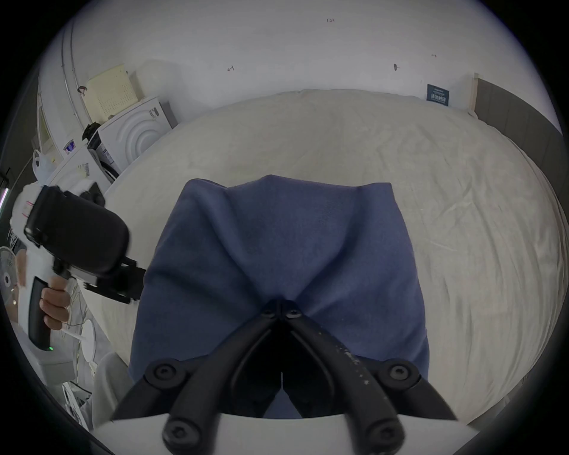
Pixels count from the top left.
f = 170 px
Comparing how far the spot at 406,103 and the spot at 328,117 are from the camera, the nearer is the spot at 328,117.
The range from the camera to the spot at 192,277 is 4.8 inches.
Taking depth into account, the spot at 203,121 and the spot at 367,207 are 31.9 inches apart.
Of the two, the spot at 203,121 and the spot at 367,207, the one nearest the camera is the spot at 367,207.
